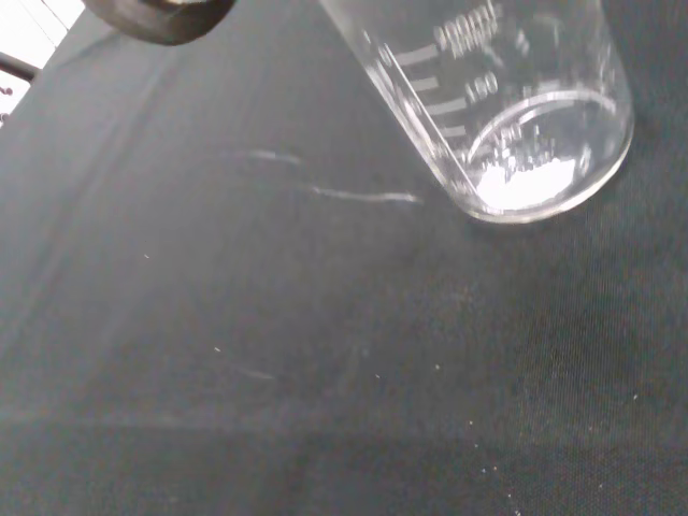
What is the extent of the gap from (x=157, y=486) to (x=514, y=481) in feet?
0.436

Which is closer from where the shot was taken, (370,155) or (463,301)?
(463,301)

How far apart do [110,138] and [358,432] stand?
33.1 centimetres

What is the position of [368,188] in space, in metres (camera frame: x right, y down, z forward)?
(0.009, -0.029, 0.266)

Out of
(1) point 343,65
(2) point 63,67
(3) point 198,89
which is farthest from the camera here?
(2) point 63,67

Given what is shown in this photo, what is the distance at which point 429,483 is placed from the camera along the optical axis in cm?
18.0

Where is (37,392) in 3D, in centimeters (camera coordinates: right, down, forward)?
(-14.9, 6.4, 31.8)

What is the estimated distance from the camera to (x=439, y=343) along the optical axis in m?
0.204

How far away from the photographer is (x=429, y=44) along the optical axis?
170mm

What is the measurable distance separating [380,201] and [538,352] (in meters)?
0.097

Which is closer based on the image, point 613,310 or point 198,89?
point 613,310

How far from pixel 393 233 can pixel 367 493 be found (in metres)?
0.095

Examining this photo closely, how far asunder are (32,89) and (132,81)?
205 mm

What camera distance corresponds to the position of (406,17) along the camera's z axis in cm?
16.5

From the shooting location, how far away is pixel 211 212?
0.324 m

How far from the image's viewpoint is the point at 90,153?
45.8 cm

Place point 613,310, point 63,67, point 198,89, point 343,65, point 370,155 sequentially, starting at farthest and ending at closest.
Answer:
point 63,67 → point 198,89 → point 343,65 → point 370,155 → point 613,310

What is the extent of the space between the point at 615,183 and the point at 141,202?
262 mm

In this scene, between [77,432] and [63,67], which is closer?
[77,432]

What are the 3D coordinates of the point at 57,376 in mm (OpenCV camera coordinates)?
(-138, 56, 317)

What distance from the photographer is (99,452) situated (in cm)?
26.7

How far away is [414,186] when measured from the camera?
0.251 m

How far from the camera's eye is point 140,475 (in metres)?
0.246
